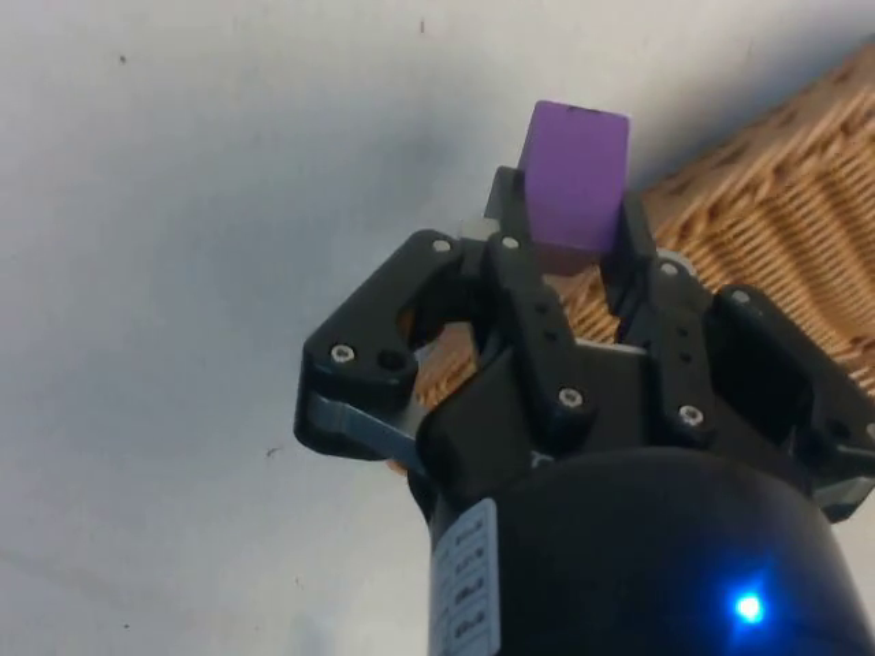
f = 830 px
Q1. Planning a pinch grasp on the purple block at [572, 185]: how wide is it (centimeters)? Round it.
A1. 3

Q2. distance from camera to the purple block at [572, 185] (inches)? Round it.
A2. 9

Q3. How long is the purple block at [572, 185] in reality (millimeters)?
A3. 40

